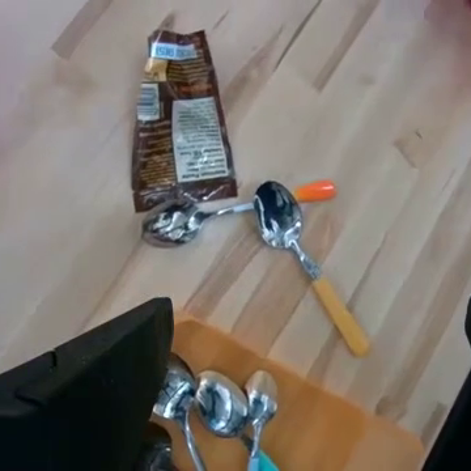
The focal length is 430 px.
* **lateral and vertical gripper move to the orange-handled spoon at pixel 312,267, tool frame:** right 0.014 meters, then down 0.093 meters
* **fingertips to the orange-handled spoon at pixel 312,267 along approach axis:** 0.240 meters
